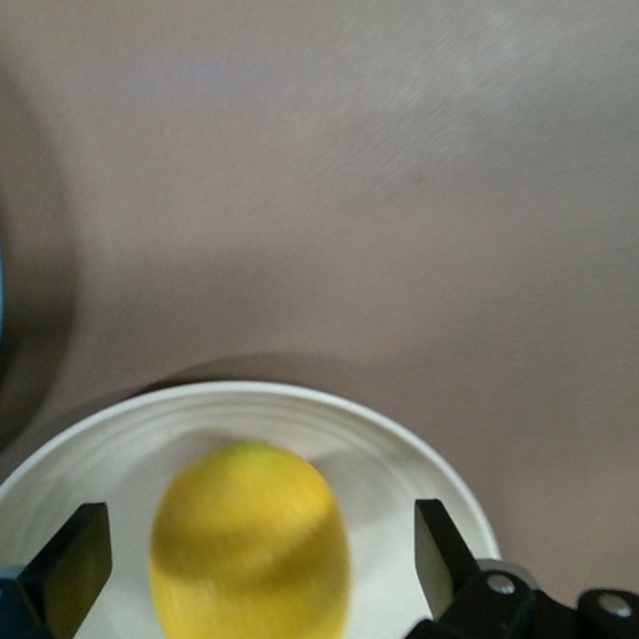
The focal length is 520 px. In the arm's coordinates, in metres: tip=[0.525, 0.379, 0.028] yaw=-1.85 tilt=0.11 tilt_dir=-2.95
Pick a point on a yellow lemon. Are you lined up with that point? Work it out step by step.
Yellow lemon: at (252, 537)
Going straight down, the gripper lands at: (263, 508)
Offset right in the picture: about -0.003 m
Offset up in the picture: about -0.003 m
Picture right, in the arm's axes = (cos(yaw), sin(yaw)) = (cos(-1.85), sin(-1.85)) = (-0.276, -0.961)
Picture up, in the arm's axes = (-sin(yaw), cos(yaw)) = (0.961, -0.276)
Move = offset right * picture right + offset up * picture up = -0.003 * (-0.276, -0.961) + (-0.003) * (0.961, -0.276) = (-0.002, 0.004) m
Target = tip + move = (0.525, 0.379) + (-0.002, 0.004) = (0.523, 0.383) m
Length of the move = sqrt((-0.002)^2 + 0.004^2) = 0.004 m
Lined up (within 0.02 m)? 0.004 < 0.02, so yes
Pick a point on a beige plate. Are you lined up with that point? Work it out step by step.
Beige plate: at (402, 458)
Going straight down, the gripper lands at: (263, 508)
Offset right in the picture: about 0.050 m
Offset up in the picture: about 0.005 m
Picture right, in the arm's axes = (cos(yaw), sin(yaw)) = (cos(-1.85), sin(-1.85)) = (-0.276, -0.961)
Picture up, in the arm's axes = (-sin(yaw), cos(yaw)) = (0.961, -0.276)
Move = offset right * picture right + offset up * picture up = 0.050 * (-0.276, -0.961) + 0.005 * (0.961, -0.276) = (-0.009, -0.049) m
Target = tip + move = (0.525, 0.379) + (-0.009, -0.049) = (0.516, 0.330) m
Length of the move = sqrt((-0.009)^2 + (-0.049)^2) = 0.050 m
Lined up (within 0.02 m)? 0.050 >= 0.02, so no
